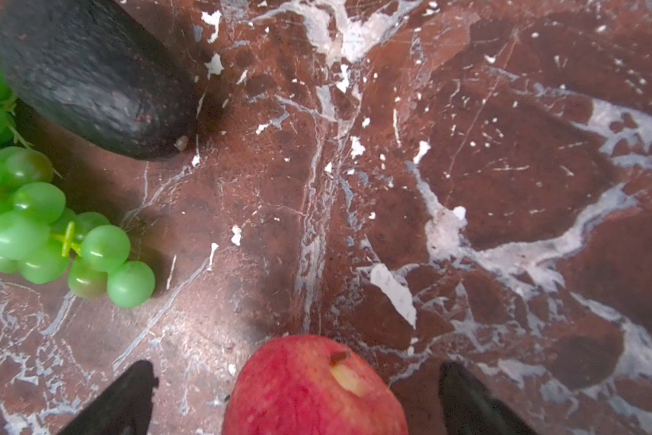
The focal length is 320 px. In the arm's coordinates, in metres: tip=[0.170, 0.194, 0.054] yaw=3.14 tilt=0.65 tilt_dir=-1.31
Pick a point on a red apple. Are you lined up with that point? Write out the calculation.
Red apple: at (314, 414)
Where the gripper would land if it went straight down: (289, 374)
Gap right in the picture ≈ 0.008 m
Gap up in the picture ≈ -0.007 m
Picture right, in the arm's axes = (cos(yaw), sin(yaw)) = (cos(3.14), sin(3.14)) = (-1.000, 0.002)
Picture up, in the arm's axes = (-sin(yaw), cos(yaw)) = (-0.002, -1.000)
Move = gap right · picture right + gap up · picture up = 0.008 · (-1.000, 0.002) + (-0.007) · (-0.002, -1.000) = (-0.008, 0.007) m
Goal = tip + move = (0.170, 0.194) + (-0.008, 0.007) = (0.162, 0.201) m
Length of the move = √((-0.008)² + 0.007²) = 0.011 m
Lined up (within 0.02 m)? 0.011 < 0.02, so yes
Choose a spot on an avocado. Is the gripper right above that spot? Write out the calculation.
Avocado: at (82, 61)
Where the gripper would land if it went straight down: (289, 374)
Gap right in the picture ≈ -0.073 m
Gap up in the picture ≈ 0.097 m
Picture right, in the arm's axes = (cos(yaw), sin(yaw)) = (cos(3.14), sin(3.14)) = (-1.000, 0.002)
Picture up, in the arm's axes = (-sin(yaw), cos(yaw)) = (-0.002, -1.000)
Move = gap right · picture right + gap up · picture up = -0.073 · (-1.000, 0.002) + 0.097 · (-0.002, -1.000) = (0.073, -0.097) m
Goal = tip + move = (0.170, 0.194) + (0.073, -0.097) = (0.243, 0.097) m
Length of the move = √(0.073² + (-0.097)²) = 0.121 m
Lined up (within 0.02 m)? 0.121 ≥ 0.02, so no
